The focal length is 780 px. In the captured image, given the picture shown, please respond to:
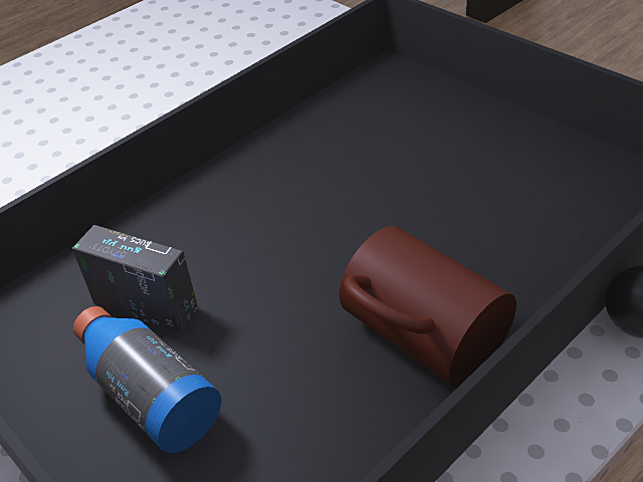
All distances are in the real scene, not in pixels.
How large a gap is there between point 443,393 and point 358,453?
8.0 centimetres

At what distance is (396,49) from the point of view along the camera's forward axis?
3.017 feet

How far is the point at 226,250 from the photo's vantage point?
0.701m

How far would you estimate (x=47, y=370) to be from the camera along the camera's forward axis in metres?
0.615

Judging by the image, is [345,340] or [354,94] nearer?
[345,340]

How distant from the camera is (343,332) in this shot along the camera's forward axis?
0.625m

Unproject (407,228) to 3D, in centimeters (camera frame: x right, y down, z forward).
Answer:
(7.7, -1.1, 70.7)

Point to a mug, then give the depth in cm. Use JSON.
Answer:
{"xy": [434, 302], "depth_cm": 54.6}

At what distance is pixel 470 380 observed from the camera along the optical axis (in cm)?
49.9

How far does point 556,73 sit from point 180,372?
477mm

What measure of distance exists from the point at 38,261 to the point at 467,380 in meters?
0.410

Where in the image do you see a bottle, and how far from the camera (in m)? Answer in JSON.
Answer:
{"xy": [148, 379], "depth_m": 0.536}

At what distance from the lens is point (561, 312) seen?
0.554m

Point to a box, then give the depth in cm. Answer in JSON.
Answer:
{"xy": [137, 277], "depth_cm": 60.4}

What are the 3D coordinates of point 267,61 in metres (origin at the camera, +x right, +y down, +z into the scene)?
(-0.055, -0.183, 0.795)

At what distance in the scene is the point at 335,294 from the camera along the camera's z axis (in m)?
0.655

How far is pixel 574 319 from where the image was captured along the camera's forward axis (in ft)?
1.924

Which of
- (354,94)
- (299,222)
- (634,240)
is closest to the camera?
(634,240)

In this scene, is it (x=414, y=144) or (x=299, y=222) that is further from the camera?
(x=414, y=144)

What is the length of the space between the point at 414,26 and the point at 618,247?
1.320 ft
